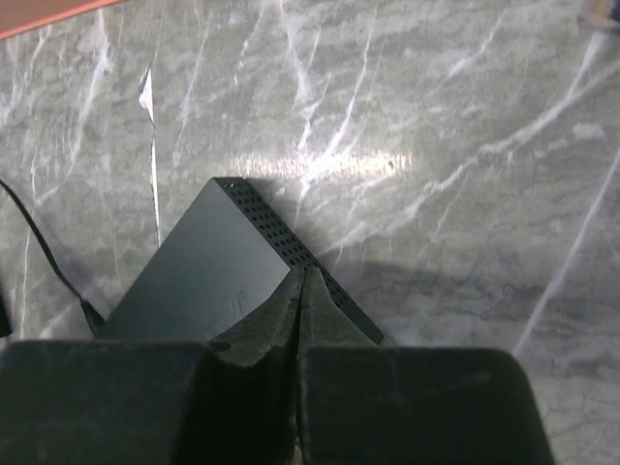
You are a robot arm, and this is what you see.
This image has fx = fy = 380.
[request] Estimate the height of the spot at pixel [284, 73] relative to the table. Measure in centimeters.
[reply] 0.0
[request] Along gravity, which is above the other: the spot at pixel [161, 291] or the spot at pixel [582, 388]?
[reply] spot at pixel [161, 291]
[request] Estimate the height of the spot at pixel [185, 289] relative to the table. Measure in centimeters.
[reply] 2.6
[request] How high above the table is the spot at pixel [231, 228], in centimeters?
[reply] 2.5
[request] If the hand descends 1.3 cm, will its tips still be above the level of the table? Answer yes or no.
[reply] Yes
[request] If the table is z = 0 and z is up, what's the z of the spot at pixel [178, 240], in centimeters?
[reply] 2.5
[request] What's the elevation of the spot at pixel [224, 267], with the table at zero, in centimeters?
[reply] 2.6
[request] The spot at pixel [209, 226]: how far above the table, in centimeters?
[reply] 2.5
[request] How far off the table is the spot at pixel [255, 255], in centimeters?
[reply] 2.6
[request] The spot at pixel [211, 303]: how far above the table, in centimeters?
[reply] 2.7
